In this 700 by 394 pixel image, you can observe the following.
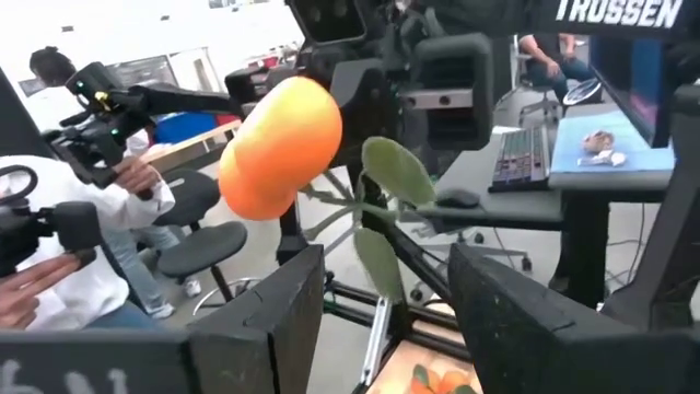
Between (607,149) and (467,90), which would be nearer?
(467,90)

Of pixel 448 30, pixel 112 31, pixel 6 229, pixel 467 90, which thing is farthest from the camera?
pixel 112 31

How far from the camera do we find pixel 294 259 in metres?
0.09

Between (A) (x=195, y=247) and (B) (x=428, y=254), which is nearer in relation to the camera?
(B) (x=428, y=254)

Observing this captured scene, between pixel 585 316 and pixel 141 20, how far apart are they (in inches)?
191.42

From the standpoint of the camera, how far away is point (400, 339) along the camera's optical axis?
64.7 centimetres

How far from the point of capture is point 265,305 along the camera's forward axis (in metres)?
0.07

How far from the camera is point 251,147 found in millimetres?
143

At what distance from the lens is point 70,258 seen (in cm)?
42.1

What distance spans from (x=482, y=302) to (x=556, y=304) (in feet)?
0.06

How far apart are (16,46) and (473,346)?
15.819 ft

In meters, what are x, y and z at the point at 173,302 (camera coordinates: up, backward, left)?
(-0.888, -3.011, 1.557)

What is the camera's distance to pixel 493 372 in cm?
7.8

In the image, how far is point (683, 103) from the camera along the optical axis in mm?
333

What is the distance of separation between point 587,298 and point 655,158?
317 millimetres

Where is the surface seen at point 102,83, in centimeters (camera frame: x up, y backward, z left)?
(21.0, -64.1, 46.3)

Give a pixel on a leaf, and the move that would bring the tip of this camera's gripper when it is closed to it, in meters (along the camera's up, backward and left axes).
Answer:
(394, 170), offset (0.033, -0.075, -0.010)

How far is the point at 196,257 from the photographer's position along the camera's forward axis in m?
2.27
